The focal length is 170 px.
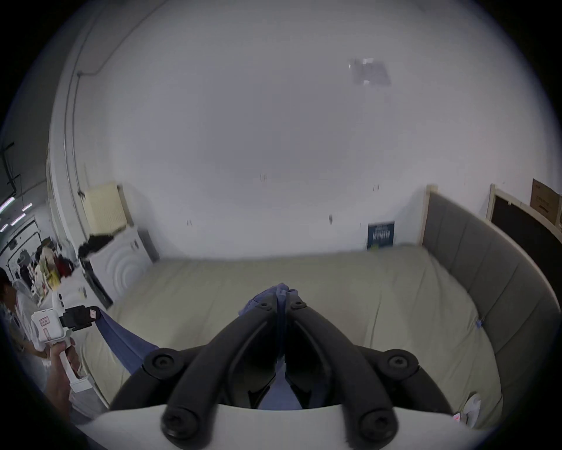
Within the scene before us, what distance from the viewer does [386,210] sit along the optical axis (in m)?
0.84

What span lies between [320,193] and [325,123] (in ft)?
1.24

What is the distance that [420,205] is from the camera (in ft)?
2.54

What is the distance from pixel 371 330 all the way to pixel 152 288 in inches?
48.87

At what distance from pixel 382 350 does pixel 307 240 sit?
0.73 metres

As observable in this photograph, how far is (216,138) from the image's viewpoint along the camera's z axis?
84.2cm

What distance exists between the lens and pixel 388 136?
2.216 feet

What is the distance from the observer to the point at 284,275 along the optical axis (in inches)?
32.82

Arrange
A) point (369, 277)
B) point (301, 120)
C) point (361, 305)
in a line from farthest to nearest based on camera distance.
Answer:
point (301, 120), point (369, 277), point (361, 305)

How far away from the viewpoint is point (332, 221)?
0.93 m

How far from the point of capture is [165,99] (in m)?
0.75

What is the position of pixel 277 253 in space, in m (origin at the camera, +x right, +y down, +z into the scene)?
(-0.026, 0.186, 1.074)

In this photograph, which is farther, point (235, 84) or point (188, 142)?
point (188, 142)

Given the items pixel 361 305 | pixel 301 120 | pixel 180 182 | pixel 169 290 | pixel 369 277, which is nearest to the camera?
pixel 361 305

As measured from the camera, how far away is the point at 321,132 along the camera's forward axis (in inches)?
29.30

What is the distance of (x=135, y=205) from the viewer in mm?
1189

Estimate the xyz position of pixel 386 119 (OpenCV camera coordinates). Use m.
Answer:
(0.553, -0.553, 0.638)

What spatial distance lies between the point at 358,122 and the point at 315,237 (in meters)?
0.69

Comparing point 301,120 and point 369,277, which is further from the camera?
point 301,120

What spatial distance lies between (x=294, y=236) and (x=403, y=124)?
92.0 centimetres

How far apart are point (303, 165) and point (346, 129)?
301 millimetres

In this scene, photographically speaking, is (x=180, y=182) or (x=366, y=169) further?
(x=180, y=182)

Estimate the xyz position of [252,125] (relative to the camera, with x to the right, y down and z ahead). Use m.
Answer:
(-0.154, -0.536, 0.784)
